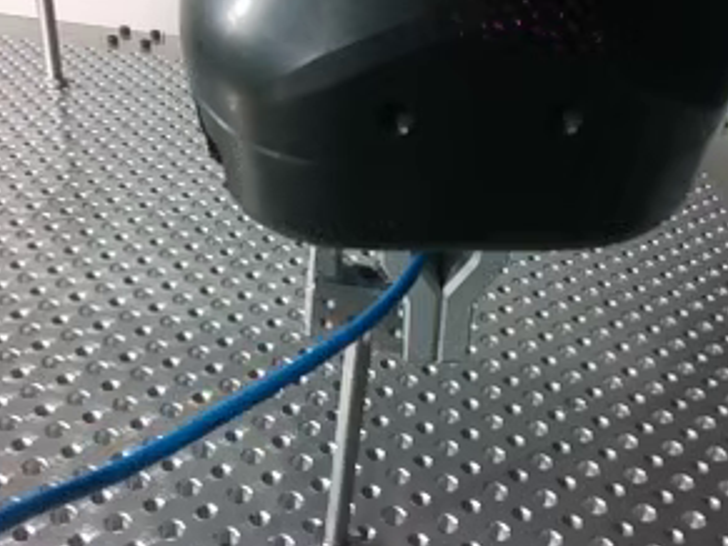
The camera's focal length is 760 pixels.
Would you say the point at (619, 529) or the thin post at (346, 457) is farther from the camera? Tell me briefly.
The point at (619, 529), I'd say.
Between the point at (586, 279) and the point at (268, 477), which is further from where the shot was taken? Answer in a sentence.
That would be the point at (586, 279).
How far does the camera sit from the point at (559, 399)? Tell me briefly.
About 354 mm from the camera.
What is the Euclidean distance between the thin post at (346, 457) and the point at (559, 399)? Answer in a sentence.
It comes to 150 mm.
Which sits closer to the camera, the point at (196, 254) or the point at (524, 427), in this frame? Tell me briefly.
The point at (524, 427), I think.
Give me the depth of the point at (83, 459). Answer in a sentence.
The point at (83, 459) sits about 299 mm away.
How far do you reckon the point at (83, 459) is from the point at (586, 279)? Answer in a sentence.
They're about 290 mm apart.
